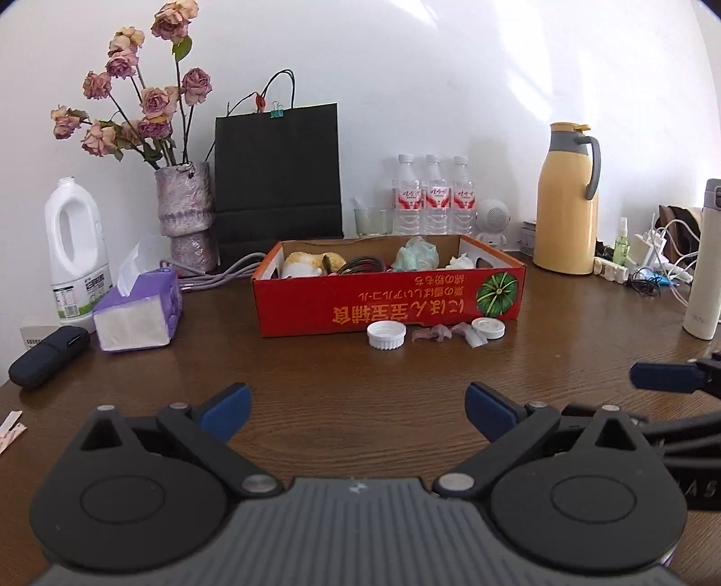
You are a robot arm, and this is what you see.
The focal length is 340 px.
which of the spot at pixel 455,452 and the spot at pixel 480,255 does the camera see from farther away The spot at pixel 480,255.
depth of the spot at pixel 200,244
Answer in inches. 25.6 in.
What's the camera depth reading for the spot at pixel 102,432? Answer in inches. 2.7 in.
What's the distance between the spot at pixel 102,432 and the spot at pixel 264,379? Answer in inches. 9.3 in.
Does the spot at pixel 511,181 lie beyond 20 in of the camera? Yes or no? Yes.
